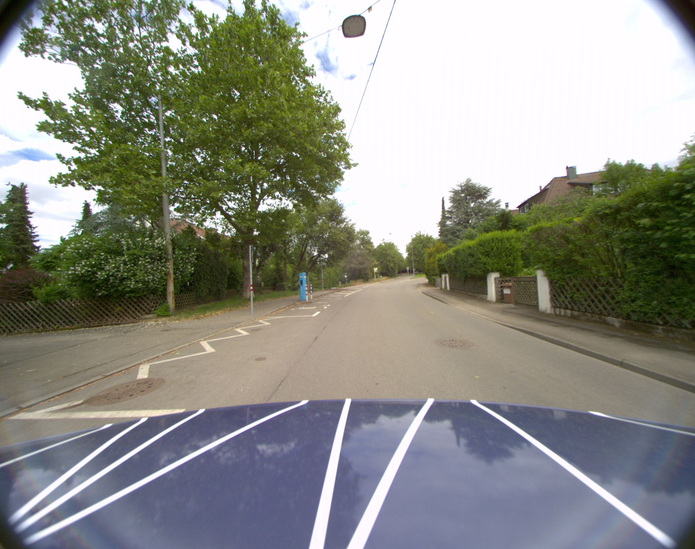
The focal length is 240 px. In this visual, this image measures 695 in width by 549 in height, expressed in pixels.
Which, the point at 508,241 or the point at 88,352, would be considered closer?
the point at 88,352

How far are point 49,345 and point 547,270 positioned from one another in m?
15.1

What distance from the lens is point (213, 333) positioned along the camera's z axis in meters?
7.82

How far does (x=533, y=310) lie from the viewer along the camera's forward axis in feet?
28.8

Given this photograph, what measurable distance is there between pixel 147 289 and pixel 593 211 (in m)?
13.7

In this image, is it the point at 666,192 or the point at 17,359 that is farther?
the point at 17,359

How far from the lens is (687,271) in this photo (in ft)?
14.4

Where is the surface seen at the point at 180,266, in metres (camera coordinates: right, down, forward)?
(-7.02, -0.44, 10.15)

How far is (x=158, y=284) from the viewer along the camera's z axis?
9.27m

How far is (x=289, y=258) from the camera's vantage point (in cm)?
3192

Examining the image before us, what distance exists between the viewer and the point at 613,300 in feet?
19.0

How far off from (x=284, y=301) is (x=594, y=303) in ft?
46.7

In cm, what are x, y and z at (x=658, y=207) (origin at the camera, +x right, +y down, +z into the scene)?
(569, -128, 448)

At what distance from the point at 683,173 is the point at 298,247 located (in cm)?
3176

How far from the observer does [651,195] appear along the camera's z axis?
4667mm

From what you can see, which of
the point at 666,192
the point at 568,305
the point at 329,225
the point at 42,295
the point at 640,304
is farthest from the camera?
the point at 329,225

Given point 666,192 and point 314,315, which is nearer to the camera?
point 666,192

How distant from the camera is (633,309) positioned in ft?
17.5

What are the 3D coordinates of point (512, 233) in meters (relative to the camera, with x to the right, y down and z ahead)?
(7.71, -2.04, 11.51)

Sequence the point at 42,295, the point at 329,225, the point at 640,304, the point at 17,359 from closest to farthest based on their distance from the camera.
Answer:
1. the point at 640,304
2. the point at 17,359
3. the point at 42,295
4. the point at 329,225

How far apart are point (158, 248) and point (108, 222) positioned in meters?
11.8

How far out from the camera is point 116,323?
29.7 ft

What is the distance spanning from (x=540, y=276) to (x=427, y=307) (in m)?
4.34
